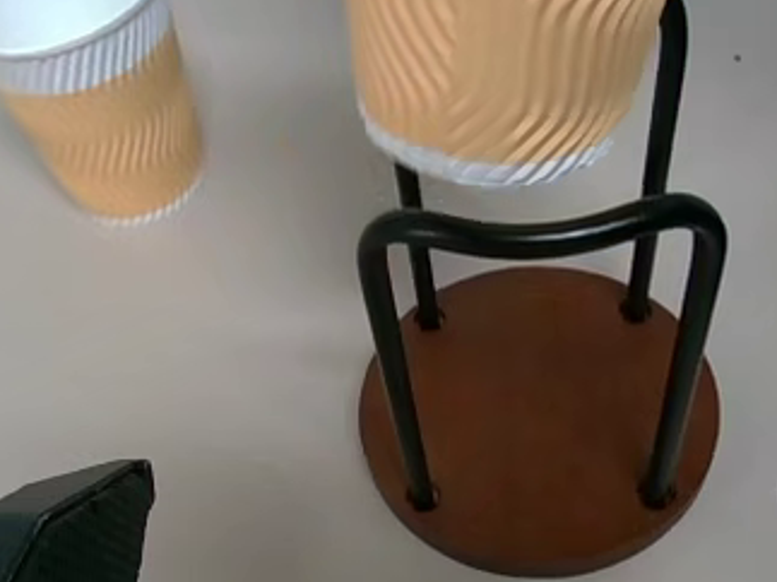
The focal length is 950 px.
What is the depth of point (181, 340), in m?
0.319
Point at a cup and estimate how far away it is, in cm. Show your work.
Location: (63, 13)
Edges: (2, 93), (180, 51)
Size in the image = √((180 - 2)² + (93 - 51)²) = 183 px
Actual size ≈ 5.8 cm
Distance = focal length × actual size / size in the image = 950 × 5.8 / 183 = 30.1 cm
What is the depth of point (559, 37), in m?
0.156
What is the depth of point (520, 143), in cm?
17.5
